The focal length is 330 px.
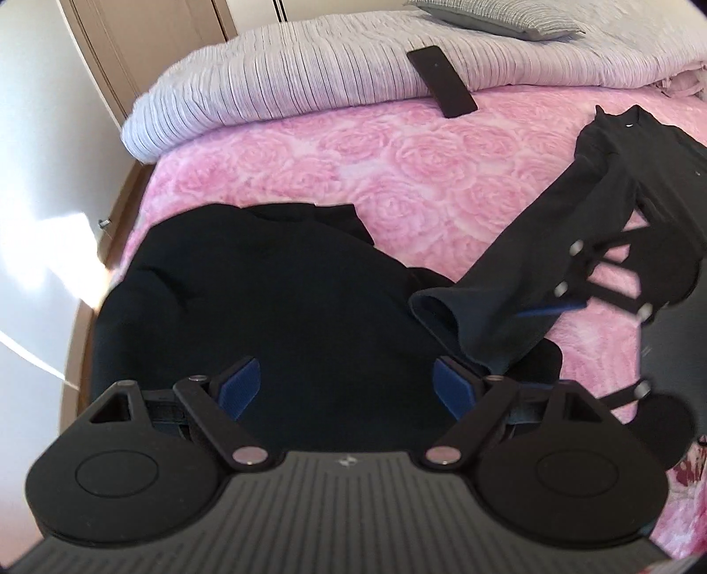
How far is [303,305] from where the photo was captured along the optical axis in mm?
304

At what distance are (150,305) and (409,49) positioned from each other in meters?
0.610

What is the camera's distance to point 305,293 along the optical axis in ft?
1.017

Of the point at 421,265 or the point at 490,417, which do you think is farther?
the point at 421,265

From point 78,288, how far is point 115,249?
10.63 inches

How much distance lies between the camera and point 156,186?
0.518 m

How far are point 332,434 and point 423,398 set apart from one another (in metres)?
0.077

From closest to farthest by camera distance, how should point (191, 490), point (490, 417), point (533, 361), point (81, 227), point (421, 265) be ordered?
point (191, 490), point (490, 417), point (533, 361), point (421, 265), point (81, 227)

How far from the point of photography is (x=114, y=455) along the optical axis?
52 mm

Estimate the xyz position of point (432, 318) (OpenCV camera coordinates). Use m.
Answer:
(0.065, 0.020, 0.266)

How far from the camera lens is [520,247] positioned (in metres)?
0.315

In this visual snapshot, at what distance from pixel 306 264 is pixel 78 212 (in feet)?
4.727

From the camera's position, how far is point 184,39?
118.1 cm

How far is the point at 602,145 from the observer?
406 millimetres

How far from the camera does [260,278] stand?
1.077 ft

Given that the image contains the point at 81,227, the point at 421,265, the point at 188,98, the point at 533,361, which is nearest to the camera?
the point at 533,361

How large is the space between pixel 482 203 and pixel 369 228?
14.5 centimetres

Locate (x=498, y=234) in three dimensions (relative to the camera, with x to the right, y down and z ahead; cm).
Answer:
(16.3, -6.7, 34.2)

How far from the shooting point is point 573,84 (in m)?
0.560

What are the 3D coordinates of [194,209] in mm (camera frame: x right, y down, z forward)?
(-209, -111, 390)

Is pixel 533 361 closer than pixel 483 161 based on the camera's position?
Yes

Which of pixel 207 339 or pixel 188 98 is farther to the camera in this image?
pixel 188 98

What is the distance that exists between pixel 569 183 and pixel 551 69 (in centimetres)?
43.3
